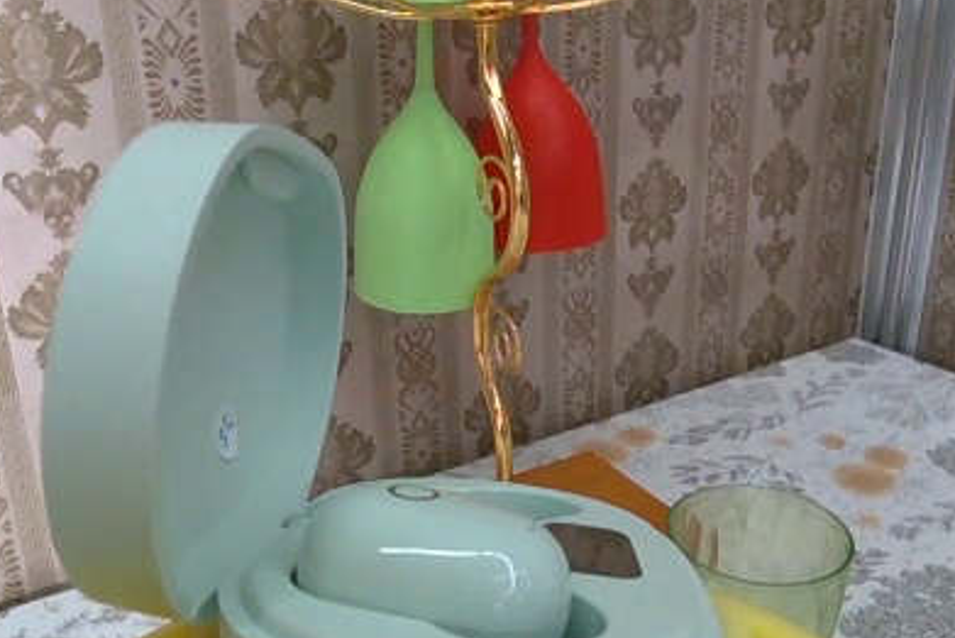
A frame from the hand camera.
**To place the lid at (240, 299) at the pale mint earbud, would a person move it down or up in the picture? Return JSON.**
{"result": "down"}

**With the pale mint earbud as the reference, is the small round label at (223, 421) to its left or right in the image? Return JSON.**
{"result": "left"}

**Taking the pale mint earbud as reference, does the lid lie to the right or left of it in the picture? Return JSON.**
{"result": "left"}

